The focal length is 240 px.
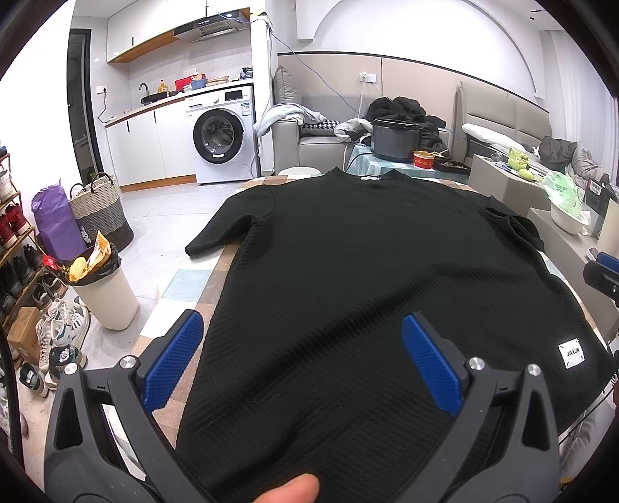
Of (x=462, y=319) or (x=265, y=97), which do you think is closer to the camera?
(x=462, y=319)

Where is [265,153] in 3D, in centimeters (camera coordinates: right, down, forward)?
(-30.5, -79.3, 196.8)

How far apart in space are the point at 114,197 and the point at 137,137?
1.487m

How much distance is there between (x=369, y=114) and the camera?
2.188 metres

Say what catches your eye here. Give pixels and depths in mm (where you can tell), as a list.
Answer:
- rice cooker (395,139): 1151 mm
- white bin (105,298): 740 mm
- black ribbed short-sleeved shirt (368,252)
- checked tablecloth (194,283): 373 mm

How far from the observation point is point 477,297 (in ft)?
0.823

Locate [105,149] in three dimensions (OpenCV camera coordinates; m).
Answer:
(-2.563, -1.251, 2.159)

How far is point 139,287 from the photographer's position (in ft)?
3.497

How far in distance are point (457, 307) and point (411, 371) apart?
0.113m

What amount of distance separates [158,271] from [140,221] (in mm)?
851

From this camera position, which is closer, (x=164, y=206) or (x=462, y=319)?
(x=462, y=319)

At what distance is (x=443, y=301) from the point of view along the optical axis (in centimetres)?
25.5

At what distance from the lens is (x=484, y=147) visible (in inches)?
73.77

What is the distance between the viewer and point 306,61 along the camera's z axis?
83.28 inches

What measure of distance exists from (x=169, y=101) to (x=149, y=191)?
41.35 inches

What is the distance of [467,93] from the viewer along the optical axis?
2.041 metres

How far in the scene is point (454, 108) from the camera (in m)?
2.243

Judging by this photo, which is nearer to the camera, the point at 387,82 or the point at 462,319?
the point at 462,319
